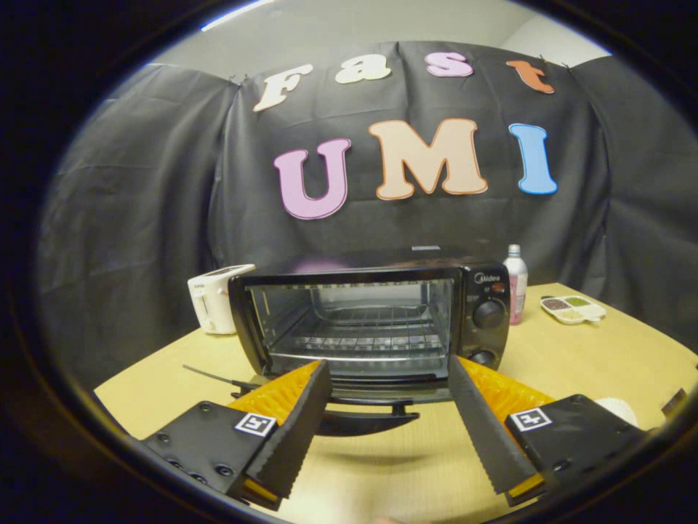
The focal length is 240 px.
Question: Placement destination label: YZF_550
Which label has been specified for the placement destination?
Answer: The specified placement destination label is YZF_550.

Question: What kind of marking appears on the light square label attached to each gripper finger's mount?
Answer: A black-and-white square marker pattern.

Question: Find the depth of the thin dark rod @ column 212, row 376. Use inches.
Answer: 13.4

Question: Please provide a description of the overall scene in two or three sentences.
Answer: A toaster oven stands on a light wooden table, with a white toaster on its left and a bottle and a divided dish on its right. Behind the table hangs a dark curtain bearing large colourful letters. Two gripper fingers extend into the view from the lower corners.

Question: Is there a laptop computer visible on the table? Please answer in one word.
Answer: No

Question: Checking: how far is the black toaster oven @ column 372, row 313 from the wooden table @ column 576, row 356 in inches?
Answer: 16.4

